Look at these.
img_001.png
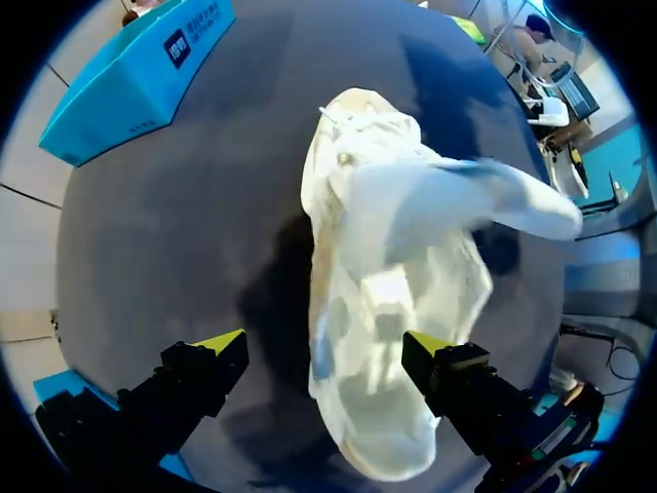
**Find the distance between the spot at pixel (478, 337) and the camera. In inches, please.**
7.4

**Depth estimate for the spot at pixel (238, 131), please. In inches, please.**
7.8

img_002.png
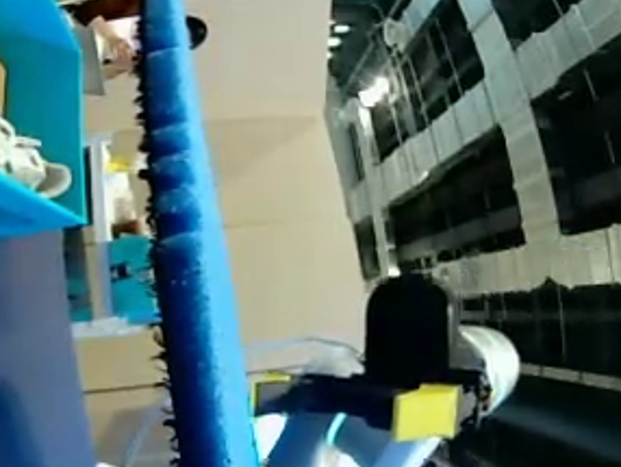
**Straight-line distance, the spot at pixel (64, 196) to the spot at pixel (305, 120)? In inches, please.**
91.6

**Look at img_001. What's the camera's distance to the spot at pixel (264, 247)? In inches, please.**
7.3

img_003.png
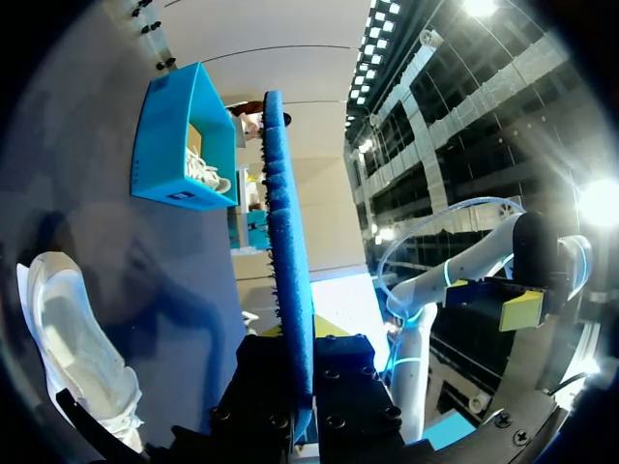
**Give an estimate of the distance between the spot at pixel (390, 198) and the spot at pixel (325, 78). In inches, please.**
191.4

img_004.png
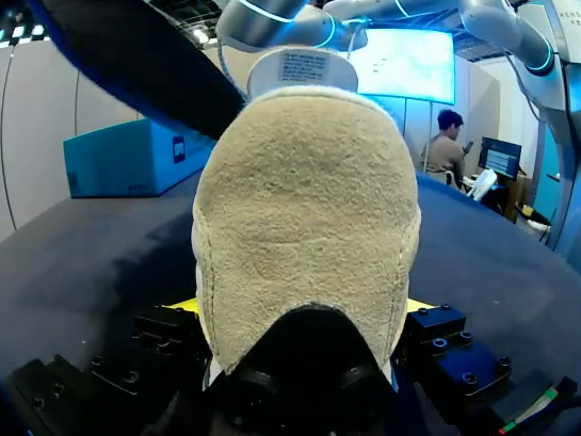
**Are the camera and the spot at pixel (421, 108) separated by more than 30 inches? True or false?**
true

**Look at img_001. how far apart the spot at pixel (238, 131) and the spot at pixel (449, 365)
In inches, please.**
10.2

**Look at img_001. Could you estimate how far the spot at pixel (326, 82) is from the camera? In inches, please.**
8.3

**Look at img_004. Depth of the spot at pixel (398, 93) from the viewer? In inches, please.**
58.7

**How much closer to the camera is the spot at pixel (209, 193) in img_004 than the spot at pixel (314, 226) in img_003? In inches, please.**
94.7

